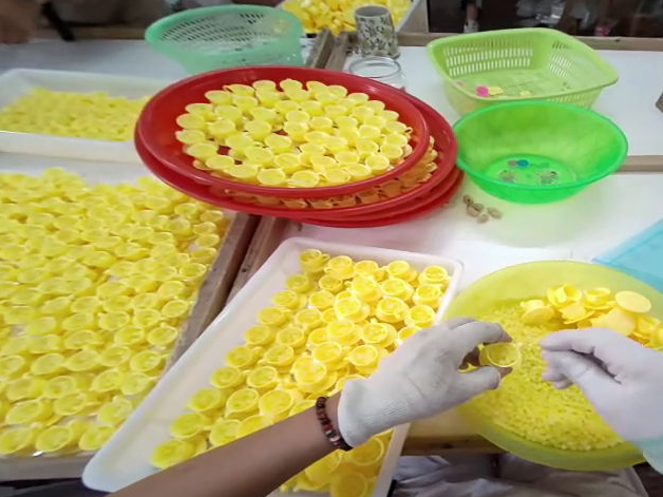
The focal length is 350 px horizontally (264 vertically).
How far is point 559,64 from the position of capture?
2.506 feet

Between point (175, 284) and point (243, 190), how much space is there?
197 millimetres

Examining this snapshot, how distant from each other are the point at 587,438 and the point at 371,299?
0.320 meters

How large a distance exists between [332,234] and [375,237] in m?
0.070

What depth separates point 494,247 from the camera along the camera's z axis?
511 mm

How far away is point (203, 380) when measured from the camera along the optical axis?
0.432m

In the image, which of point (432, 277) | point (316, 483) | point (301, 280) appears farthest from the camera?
point (301, 280)

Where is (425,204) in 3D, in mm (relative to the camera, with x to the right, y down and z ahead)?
(141, -93, 548)

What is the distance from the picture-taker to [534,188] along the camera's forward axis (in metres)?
0.476

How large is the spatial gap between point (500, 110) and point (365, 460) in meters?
0.711

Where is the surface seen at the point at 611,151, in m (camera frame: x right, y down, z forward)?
(0.418, -0.215, 0.461)

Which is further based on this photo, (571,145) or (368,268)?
(571,145)

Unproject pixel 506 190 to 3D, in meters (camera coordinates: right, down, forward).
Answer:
(0.262, -0.128, 0.511)

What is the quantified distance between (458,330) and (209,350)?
0.984 feet

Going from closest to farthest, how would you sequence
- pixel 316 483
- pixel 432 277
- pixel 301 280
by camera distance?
pixel 316 483 → pixel 432 277 → pixel 301 280

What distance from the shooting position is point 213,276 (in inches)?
22.20

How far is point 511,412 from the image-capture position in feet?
0.910

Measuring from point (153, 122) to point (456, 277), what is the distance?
1.435 feet

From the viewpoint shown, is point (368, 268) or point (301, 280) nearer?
point (368, 268)

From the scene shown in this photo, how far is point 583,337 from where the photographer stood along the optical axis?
191 millimetres

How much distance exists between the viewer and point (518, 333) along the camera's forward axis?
0.354 metres

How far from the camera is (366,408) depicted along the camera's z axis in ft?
0.754
